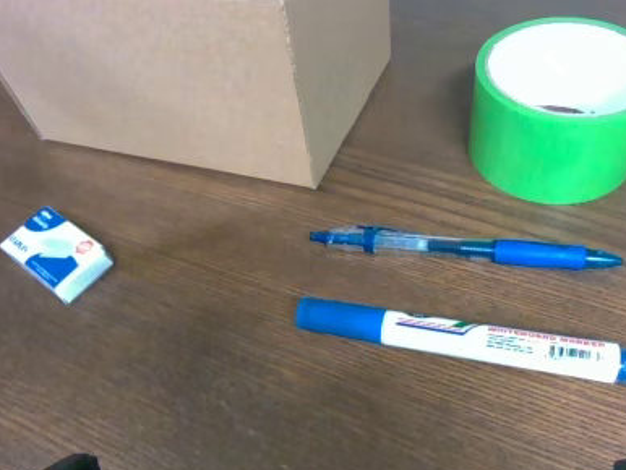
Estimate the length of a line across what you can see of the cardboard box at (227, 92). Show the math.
Physical size ≈ 20.9 cm
Edges: (12, 92), (368, 92)
Size in the image = 368 - 12 = 356 px
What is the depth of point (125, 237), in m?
0.281
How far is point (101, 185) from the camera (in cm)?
30.7
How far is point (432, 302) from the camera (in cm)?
24.0
